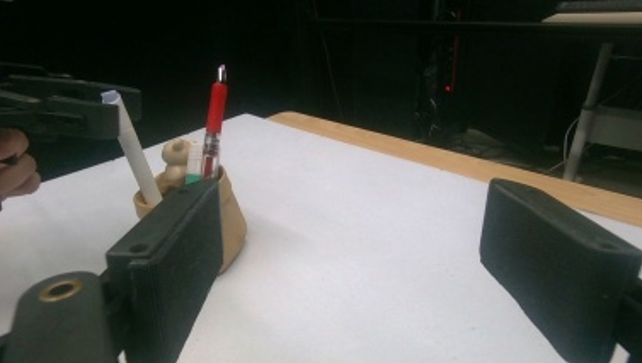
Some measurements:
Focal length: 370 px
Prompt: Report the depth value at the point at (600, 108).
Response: 1.405 m.

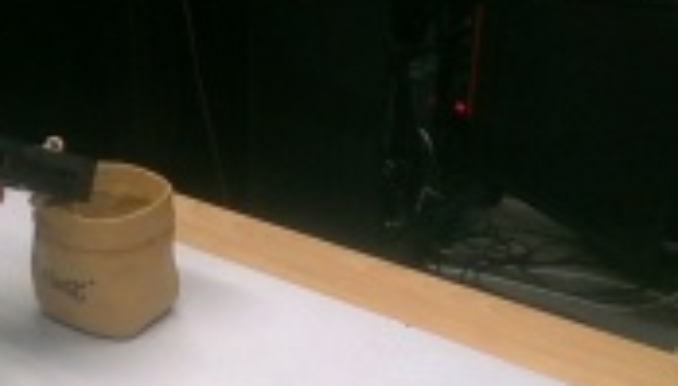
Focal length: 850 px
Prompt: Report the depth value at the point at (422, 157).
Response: 2.085 m.

